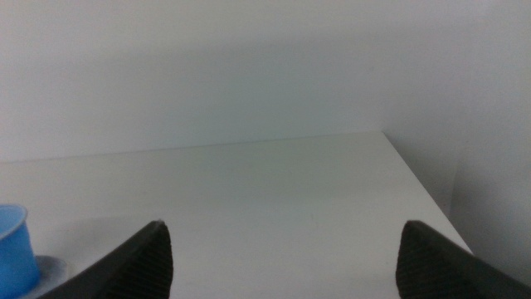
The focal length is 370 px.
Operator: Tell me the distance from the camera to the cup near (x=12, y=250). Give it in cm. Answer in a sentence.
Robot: Relative to the camera, the cup near (x=12, y=250) sits at a depth of 34.2 cm.
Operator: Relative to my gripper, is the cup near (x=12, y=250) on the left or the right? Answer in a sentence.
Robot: Horizontally, the cup near (x=12, y=250) is offset from the gripper to the left.
